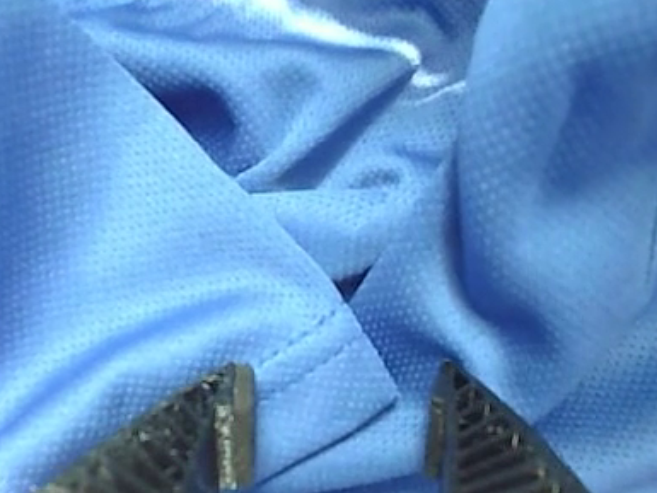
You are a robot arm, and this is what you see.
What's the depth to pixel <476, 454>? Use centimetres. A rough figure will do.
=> 11
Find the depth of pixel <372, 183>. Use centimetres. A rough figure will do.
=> 14
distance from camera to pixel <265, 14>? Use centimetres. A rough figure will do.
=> 14
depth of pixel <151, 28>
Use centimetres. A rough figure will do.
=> 14
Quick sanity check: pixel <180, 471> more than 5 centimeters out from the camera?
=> yes
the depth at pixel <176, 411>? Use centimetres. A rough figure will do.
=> 12
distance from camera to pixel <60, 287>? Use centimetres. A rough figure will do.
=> 13
